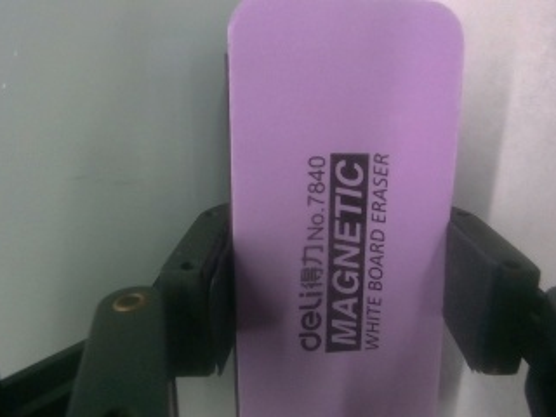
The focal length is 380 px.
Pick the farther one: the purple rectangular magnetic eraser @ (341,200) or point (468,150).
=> Point (468,150), it's more distant.
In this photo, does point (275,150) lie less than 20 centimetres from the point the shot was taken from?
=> Yes
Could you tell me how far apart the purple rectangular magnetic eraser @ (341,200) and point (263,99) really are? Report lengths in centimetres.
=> Just about 2.5 centimetres.
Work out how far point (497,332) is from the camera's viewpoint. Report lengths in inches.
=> Roughly 2.6 inches from the viewpoint.
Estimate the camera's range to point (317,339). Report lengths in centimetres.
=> Estimated at 7.9 centimetres.
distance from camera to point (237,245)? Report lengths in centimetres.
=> Maybe 7.7 centimetres.
